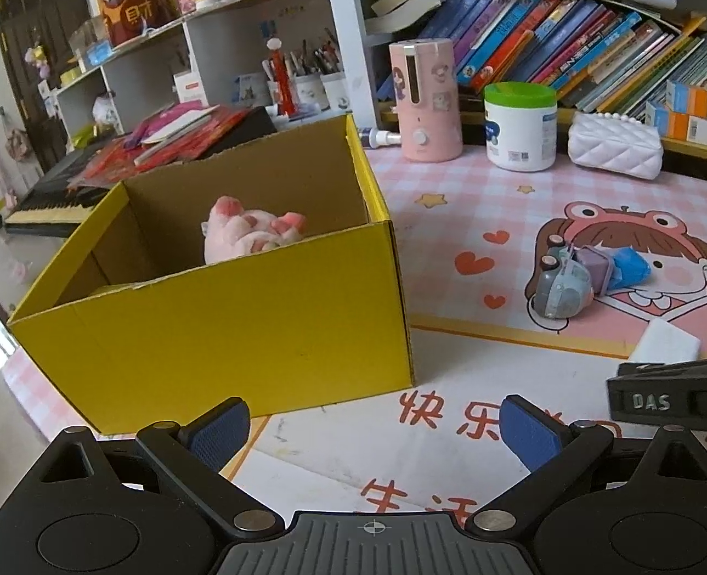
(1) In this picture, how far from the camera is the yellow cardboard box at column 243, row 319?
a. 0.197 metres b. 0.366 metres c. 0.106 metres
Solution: a
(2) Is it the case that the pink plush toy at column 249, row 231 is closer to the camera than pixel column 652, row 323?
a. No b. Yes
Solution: a
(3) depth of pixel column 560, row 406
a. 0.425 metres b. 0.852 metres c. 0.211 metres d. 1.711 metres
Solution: c
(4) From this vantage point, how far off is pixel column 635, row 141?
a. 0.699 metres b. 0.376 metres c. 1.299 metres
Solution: b
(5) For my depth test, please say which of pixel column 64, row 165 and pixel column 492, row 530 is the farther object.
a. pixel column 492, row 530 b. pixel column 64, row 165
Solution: b
